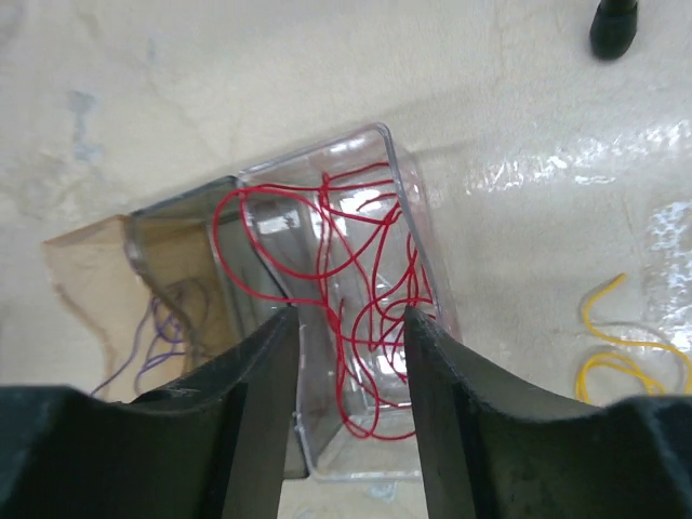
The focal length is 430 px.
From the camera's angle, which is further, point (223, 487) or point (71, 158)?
point (71, 158)

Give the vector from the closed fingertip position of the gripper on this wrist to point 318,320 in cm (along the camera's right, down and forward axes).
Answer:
(-2.2, 1.7, 12.6)

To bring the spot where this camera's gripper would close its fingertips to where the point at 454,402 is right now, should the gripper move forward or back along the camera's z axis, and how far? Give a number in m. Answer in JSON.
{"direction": "back", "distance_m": 0.072}

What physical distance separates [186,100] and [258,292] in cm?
14.5

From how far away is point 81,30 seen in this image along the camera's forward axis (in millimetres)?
327

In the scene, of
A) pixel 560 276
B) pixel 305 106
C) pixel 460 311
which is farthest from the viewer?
pixel 305 106

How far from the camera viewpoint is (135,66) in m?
0.311

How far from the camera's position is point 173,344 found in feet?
1.064

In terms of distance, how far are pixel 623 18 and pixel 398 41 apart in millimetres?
110

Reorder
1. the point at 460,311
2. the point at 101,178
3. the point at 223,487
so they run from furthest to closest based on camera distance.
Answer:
the point at 101,178 > the point at 460,311 > the point at 223,487

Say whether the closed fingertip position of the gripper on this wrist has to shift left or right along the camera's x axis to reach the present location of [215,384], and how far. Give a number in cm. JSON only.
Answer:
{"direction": "left", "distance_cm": 2.5}

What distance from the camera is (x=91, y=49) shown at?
32.6 centimetres

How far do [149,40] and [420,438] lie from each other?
327 millimetres

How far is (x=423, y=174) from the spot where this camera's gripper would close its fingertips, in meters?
0.123

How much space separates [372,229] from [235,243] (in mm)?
100

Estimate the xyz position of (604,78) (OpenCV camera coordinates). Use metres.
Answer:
(0.122, -0.091, 0.204)

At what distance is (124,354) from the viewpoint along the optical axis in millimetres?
349

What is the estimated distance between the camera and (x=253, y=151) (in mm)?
282

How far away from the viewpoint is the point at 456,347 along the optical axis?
10.3 cm

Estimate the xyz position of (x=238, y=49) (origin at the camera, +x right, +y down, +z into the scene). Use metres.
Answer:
(-0.076, -0.143, 0.278)

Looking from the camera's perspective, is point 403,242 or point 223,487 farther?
point 403,242

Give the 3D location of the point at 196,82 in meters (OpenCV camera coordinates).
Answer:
(-0.110, -0.127, 0.293)

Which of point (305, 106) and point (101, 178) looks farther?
point (101, 178)

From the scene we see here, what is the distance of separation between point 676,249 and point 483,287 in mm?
92

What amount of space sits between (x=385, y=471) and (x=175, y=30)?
13.06 inches

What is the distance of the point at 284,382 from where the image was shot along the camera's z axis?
0.120 m

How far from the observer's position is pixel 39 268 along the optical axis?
37.7 centimetres
